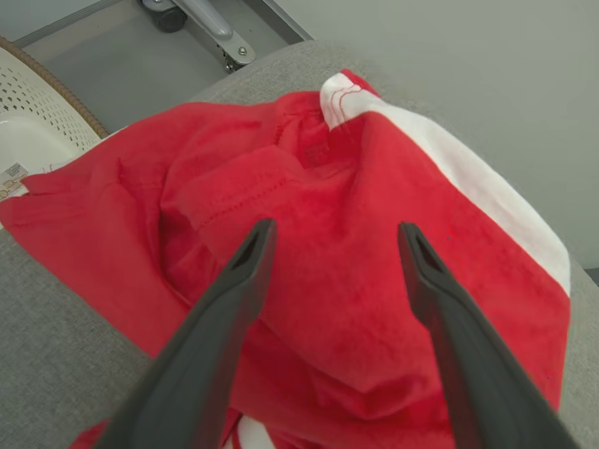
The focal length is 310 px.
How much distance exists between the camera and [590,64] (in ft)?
1.021

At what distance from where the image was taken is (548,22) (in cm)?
30.3

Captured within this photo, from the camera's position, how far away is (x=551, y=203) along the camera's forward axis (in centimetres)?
50.3

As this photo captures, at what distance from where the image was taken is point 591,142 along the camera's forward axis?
0.382 m

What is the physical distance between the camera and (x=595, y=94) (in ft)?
1.092

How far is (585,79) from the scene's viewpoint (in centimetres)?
32.6

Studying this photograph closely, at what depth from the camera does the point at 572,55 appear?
1.033 feet

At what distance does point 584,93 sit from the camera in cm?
34.0

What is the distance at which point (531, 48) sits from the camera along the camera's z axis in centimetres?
33.7
